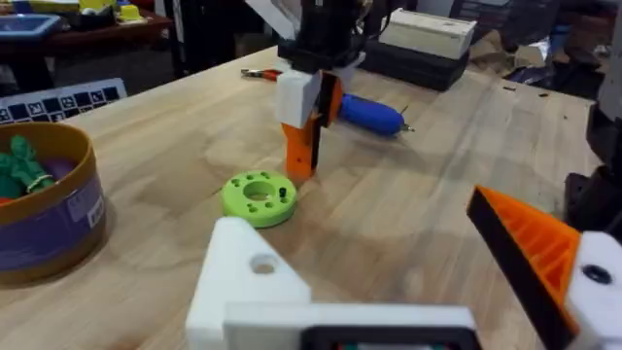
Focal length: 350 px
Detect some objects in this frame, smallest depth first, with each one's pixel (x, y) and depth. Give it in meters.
- green toy figure: [25, 169], 0.324 m
- green plastic ring: [262, 198], 0.434 m
- blue screwdriver: [377, 118], 0.570 m
- black box: [433, 72], 0.745 m
- white box: [449, 38], 0.750 m
- red pliers: [271, 75], 0.762 m
- blue tray: [20, 27], 1.199 m
- black and white marker board: [59, 104], 1.371 m

